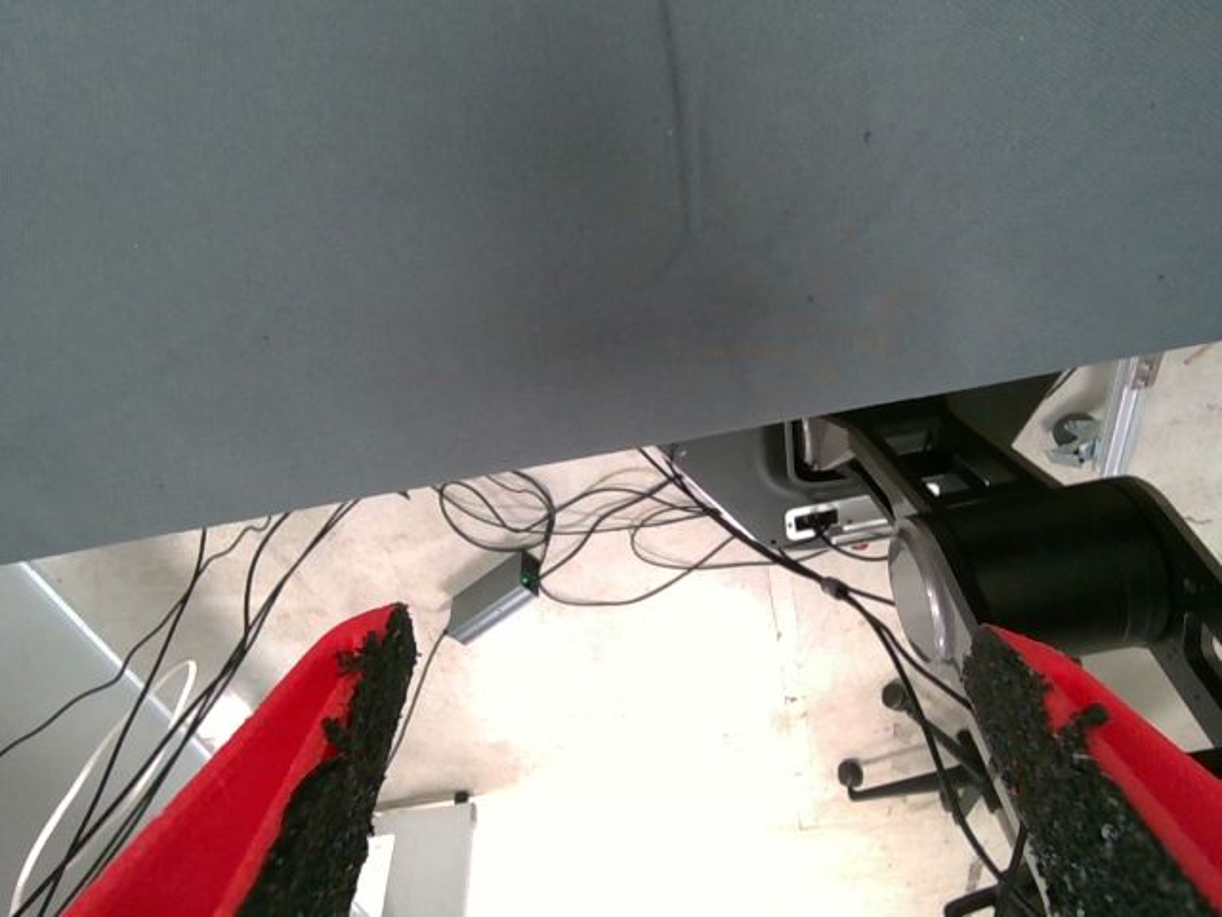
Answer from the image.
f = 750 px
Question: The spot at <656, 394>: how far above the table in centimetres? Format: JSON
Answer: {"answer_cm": 0.0}

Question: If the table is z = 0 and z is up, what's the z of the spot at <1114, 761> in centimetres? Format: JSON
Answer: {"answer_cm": 16.2}

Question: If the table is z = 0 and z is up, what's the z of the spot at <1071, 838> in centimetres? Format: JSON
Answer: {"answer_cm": 16.4}

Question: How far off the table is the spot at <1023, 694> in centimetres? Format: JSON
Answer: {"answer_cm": 15.0}

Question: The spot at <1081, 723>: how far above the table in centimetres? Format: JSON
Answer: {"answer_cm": 15.7}

